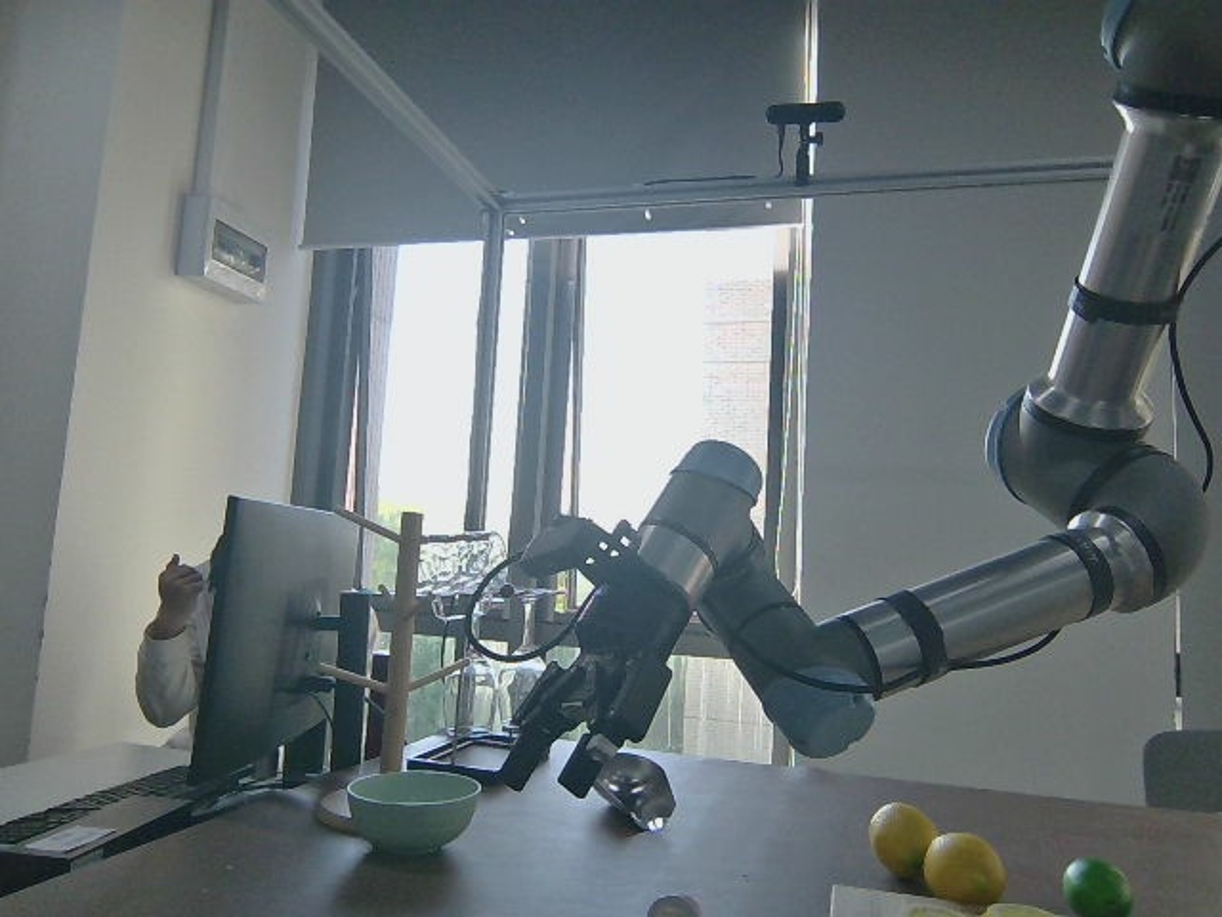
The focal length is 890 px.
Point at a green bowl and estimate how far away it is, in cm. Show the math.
Position in the image: (409, 812)
Opposite edges: (352, 812), (472, 812)
Span in the image = 472 - 352 = 120 px
Real span ≈ 11.5 cm
Distance from the camera = focal length × real span / span in the image = 890 × 11.5 / 120 = 85.3 cm
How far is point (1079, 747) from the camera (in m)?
2.295
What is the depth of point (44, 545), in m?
2.236
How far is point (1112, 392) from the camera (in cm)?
79.8
